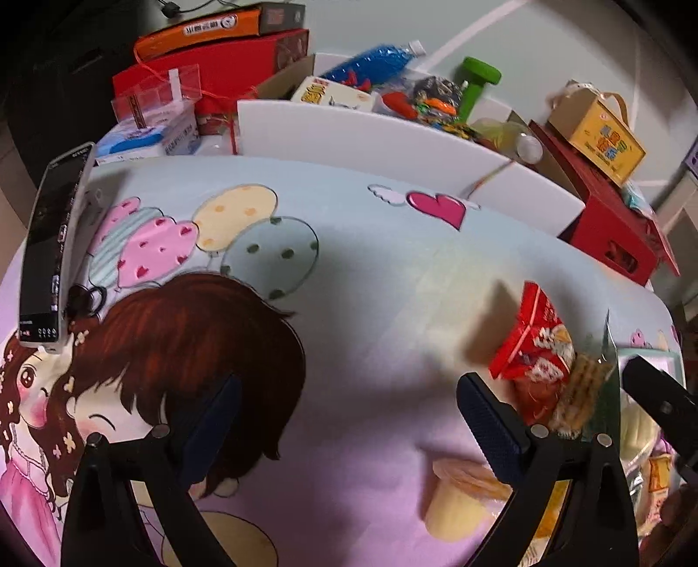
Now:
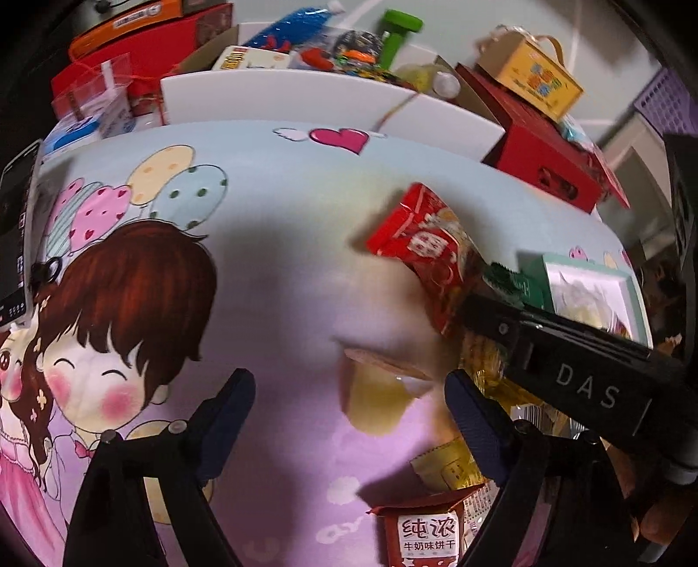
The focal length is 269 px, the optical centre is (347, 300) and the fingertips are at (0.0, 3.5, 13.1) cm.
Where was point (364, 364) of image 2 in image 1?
[448, 482]
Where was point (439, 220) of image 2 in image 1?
[554, 339]
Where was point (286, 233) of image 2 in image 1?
[387, 324]
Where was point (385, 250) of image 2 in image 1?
[505, 375]
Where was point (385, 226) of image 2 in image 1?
[505, 343]
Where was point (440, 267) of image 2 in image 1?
[544, 388]
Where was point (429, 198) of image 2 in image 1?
[544, 308]
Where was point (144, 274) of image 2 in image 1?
[213, 345]
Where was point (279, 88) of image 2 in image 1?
[370, 136]
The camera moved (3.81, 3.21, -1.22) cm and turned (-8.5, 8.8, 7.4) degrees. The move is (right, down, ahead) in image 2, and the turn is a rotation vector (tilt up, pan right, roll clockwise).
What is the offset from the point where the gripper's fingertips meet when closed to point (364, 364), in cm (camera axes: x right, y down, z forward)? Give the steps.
Match in image 1: (448, 482)
Lens distortion: too large to triangulate
Depth ≈ 13.1 cm
Right of the camera = (x − centre x) × depth / focal length = (364 − 347) × 13.1 / 269 = 0.8 cm
Down from the camera = (y − centre y) × depth / focal length = (364 − 300) × 13.1 / 269 = 3.1 cm
Offset = (right, down, depth) − fingertips = (0.8, 3.1, 13.1) − (0.0, 3.5, 13.1) = (0.8, -0.4, 0.0) cm
Between the fingers? yes
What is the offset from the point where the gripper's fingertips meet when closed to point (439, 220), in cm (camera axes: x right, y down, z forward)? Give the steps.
Match in image 1: (554, 339)
Lens distortion: too large to triangulate
Depth ≈ 14.9 cm
Right of the camera ≈ 5.5 cm
Down from the camera ≈ -4.8 cm
Offset = (right, down, depth) − fingertips = (5.5, -4.8, 14.9) − (0.0, 3.5, 13.1) = (5.5, -8.3, 1.8) cm
Between the fingers? no
